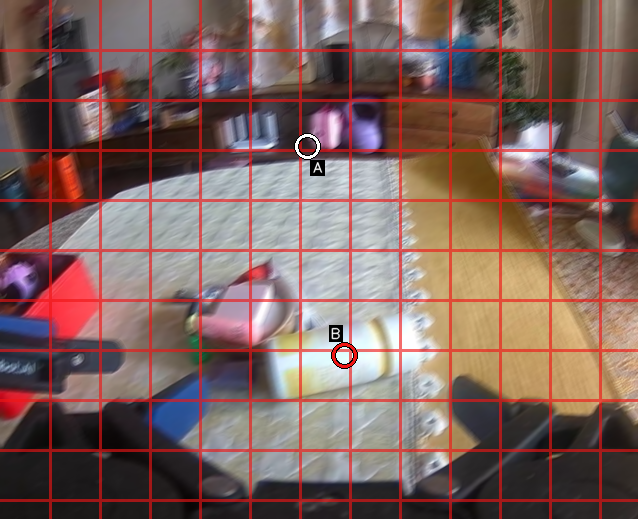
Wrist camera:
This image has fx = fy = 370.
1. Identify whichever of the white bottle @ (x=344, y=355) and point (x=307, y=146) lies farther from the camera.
point (x=307, y=146)
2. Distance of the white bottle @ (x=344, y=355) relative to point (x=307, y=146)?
170.8 cm
